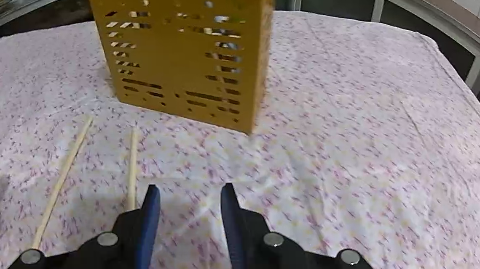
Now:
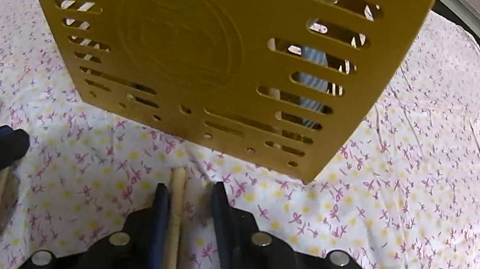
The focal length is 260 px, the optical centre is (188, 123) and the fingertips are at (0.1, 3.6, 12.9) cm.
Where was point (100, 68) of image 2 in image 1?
[133, 77]
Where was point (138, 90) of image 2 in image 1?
[153, 87]
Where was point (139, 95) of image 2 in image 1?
[153, 91]
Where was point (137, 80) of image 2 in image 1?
[152, 82]
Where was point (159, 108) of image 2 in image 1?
[164, 97]
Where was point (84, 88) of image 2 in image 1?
[122, 92]
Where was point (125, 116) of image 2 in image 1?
[145, 107]
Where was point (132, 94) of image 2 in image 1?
[150, 91]
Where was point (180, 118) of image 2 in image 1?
[174, 101]
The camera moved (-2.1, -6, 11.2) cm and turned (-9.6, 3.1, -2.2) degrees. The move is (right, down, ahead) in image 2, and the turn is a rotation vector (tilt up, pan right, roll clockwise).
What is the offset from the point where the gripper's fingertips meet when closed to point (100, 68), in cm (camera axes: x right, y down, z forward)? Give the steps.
In image 1: (133, 77)
Lens distortion: small
Without the rotation = (133, 77) rotated by (9.6, -3.1, 2.2) degrees = (118, 27)
Disparity in y = 27 - 68 = -41 px
Pixels from centre = 27 - 123 = -96 px
Depth = (focal length * move down - pixels from centre * move ahead) / disparity = (260 * (-6) - (-96) * 11.2) / (-41) = (-1560 - (-1075.2)) / (-41) = -484.8 / (-41) = 11.8 cm
Right of the camera ≈ -4.2 cm
Down from the camera ≈ -2.6 cm
Offset = (right, down, depth) - fingertips = (-4.2, -2.6, 11.8) - (0.1, 3.6, 12.9) = (-4.3, -6.2, -1.1) cm
Between the fingers? no
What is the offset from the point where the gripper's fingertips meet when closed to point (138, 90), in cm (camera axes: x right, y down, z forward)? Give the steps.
In image 1: (153, 87)
Lens distortion: small
Without the rotation = (153, 87) rotated by (9.6, -3.1, 2.2) degrees = (139, 39)
Disparity in y = 39 - 90 = -51 px
Pixels from centre = 39 - 123 = -84 px
Depth = (focal length * move down - pixels from centre * move ahead) / disparity = (260 * (-6) - (-84) * 11.2) / (-51) = (-1560 - (-940.8)) / (-51) = -619.2 / (-51) = 12.1 cm
Right of the camera = (x - centre x) * depth / focal length = (138 - 188) * 12.1 / 260 = -2.3 cm
Down from the camera = (y - centre y) * depth / focal length = (90 - 123) * 12.1 / 260 = -1.5 cm
Offset = (right, down, depth) - fingertips = (-2.3, -1.5, 12.1) - (0.1, 3.6, 12.9) = (-2.4, -5.1, -0.8) cm
Between the fingers? no
